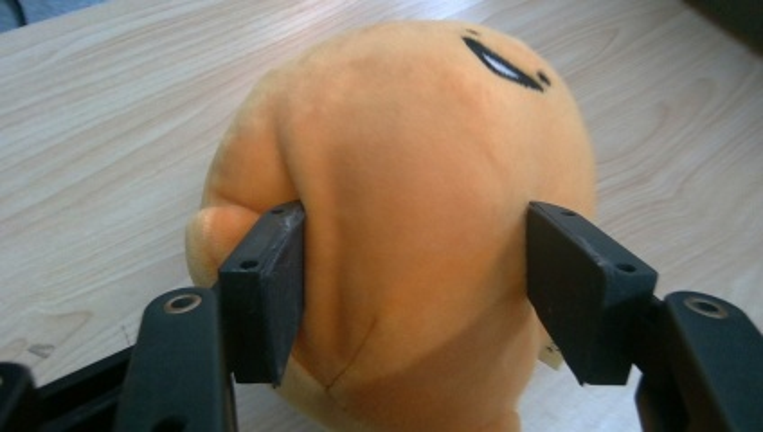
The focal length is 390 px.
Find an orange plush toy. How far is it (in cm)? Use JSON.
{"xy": [411, 130], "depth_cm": 9.4}
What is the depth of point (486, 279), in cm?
9.3
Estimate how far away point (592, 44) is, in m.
0.257
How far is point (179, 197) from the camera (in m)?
0.195
